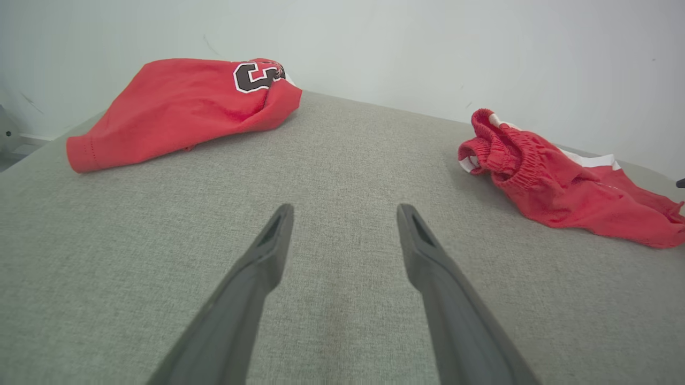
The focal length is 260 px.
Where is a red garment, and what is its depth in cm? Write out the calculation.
Pixel: (193, 100)
Edge pixels: (95, 124), (285, 77)
Apparent size = sqrt((285 - 95)**2 + (124 - 77)**2) = 196 px
Actual size ~ 18.9 cm
Depth = focal length * actual size / apparent size = 260 * 18.9 / 196 = 25.1 cm
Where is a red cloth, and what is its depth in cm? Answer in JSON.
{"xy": [567, 194], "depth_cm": 23.8}
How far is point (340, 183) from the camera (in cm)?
23.5
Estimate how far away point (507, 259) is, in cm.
20.6
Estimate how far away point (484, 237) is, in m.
0.22
